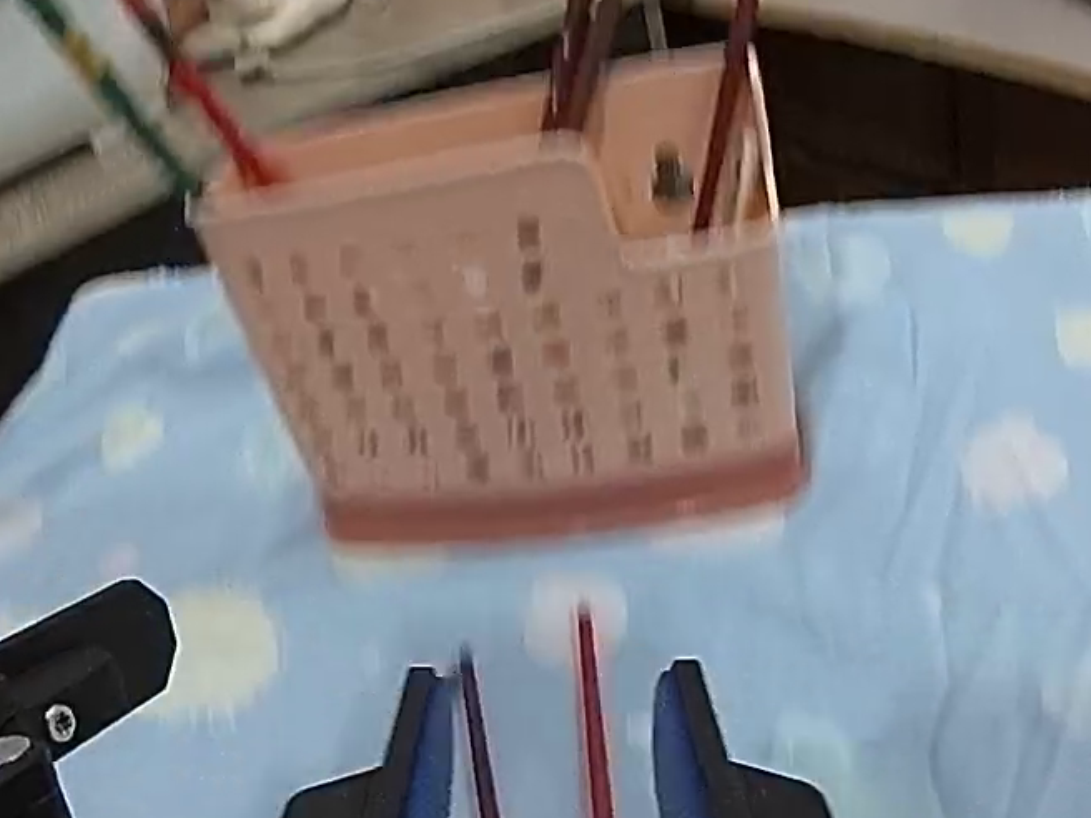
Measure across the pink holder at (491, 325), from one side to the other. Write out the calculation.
Physical size ~ 16.0 cm
Edges: (466, 90), (539, 536)
Size in pixels = sqrt((539 - 466)**2 + (536 - 90)**2) = 452 px
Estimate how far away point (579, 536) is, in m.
0.367
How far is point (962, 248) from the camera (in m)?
0.434
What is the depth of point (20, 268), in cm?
62.9
